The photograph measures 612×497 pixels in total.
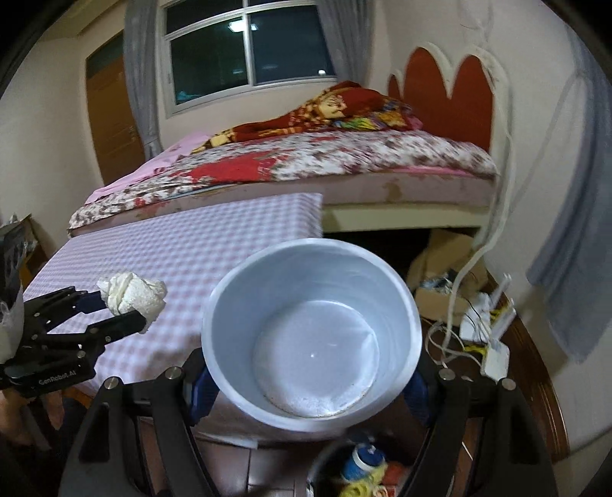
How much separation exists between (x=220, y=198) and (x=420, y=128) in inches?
46.85

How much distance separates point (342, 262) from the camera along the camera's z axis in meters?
0.113

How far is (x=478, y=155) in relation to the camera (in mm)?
583

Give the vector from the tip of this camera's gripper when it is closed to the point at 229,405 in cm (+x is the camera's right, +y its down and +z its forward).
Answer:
(-8.0, 10.7, 6.9)

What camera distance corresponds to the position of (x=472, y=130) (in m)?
0.669

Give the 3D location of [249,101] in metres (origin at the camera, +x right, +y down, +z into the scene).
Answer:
(-0.508, -1.423, 1.661)

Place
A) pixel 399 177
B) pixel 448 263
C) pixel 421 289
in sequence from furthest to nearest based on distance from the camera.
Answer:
pixel 448 263 > pixel 421 289 > pixel 399 177

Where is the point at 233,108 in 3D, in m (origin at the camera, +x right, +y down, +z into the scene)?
(-0.662, -1.384, 1.683)

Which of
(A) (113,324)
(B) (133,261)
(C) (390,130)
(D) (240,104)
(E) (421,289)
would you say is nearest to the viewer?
(A) (113,324)

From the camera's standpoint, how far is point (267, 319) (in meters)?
0.127

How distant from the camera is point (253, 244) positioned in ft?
1.402

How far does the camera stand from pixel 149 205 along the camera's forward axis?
2.255 feet

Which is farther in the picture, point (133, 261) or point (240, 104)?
point (240, 104)

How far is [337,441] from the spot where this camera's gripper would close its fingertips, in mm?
312

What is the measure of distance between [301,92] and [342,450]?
2.240 metres

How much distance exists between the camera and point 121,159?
176.0cm

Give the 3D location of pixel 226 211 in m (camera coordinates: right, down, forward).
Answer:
(-0.211, -0.134, 0.575)

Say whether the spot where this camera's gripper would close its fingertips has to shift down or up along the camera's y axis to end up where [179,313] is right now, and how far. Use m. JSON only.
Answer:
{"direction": "down", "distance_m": 0.036}

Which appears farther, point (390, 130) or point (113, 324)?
point (390, 130)

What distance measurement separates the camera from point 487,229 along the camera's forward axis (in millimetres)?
752

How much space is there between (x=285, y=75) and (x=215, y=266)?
205.2 centimetres

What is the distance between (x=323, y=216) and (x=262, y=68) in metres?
1.825

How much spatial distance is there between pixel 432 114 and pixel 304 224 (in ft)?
3.586

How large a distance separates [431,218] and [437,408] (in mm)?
807

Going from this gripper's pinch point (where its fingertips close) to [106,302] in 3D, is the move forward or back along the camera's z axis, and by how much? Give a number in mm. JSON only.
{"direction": "forward", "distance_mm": 26}

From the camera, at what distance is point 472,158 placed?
1.929 ft

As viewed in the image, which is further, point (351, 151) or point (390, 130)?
point (390, 130)
